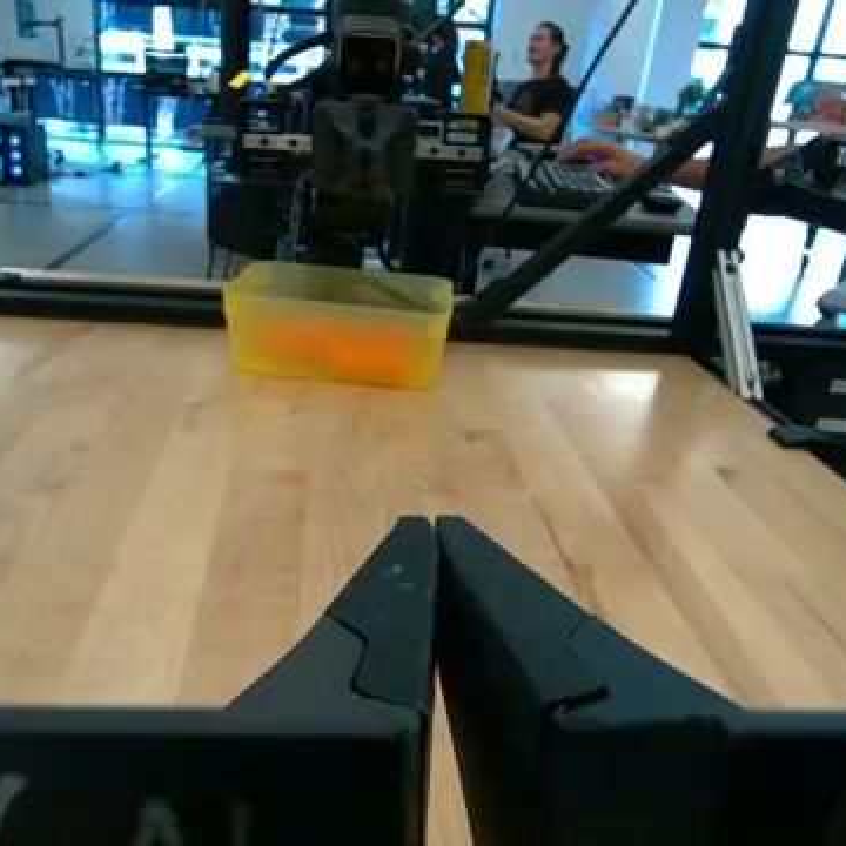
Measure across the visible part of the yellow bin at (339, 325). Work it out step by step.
Actual size ~ 16.9 cm
Opposite edges: (227, 313), (444, 335)
Apparent size = sqrt((444 - 227)**2 + (335 - 313)**2) = 218 px
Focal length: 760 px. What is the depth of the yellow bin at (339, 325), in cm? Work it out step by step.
Distance from the camera = focal length * actual size / apparent size = 760 * 16.9 / 218 = 58.9 cm
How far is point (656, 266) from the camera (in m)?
1.123
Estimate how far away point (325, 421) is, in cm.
54.8
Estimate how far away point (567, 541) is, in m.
0.425
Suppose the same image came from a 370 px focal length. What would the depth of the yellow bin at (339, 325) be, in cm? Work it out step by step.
Distance from the camera = focal length * actual size / apparent size = 370 * 16.9 / 218 = 28.7 cm
